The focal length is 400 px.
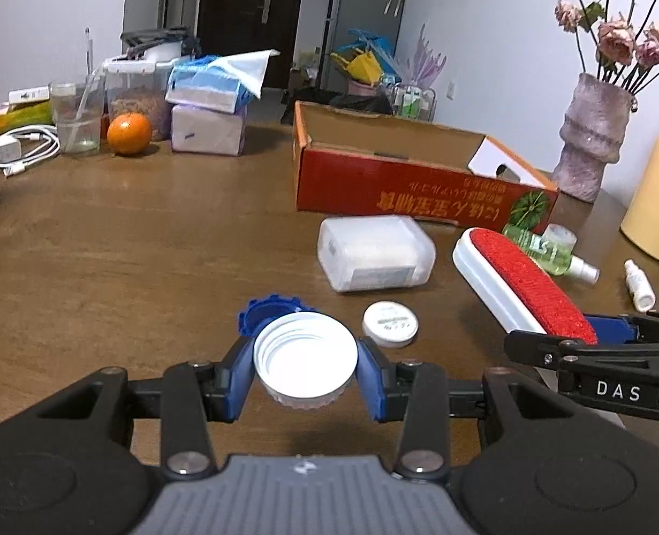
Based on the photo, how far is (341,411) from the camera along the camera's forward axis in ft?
0.745

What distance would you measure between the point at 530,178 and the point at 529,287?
1.097 ft

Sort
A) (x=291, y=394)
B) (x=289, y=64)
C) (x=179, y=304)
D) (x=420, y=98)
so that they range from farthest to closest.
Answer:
(x=289, y=64) → (x=420, y=98) → (x=179, y=304) → (x=291, y=394)

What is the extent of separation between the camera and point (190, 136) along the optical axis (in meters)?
0.498

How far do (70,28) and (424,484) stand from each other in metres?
3.023

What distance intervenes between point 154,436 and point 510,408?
182mm

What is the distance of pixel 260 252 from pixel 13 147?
1.341ft

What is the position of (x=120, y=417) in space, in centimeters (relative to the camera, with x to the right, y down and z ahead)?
(-4.7, 3.5, 7.7)

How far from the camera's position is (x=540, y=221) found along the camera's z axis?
458 millimetres

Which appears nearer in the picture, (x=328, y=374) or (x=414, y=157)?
(x=328, y=374)

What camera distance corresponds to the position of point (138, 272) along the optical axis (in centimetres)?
29.5

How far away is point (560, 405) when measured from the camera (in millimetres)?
78

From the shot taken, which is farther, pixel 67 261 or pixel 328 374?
pixel 67 261

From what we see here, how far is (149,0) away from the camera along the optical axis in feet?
7.739

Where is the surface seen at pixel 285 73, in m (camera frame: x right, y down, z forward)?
(-0.505, -2.279, 4.308)

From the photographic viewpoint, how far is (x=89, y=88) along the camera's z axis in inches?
17.06

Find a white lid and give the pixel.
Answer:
(305, 359)

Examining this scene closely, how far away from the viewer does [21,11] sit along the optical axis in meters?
1.722
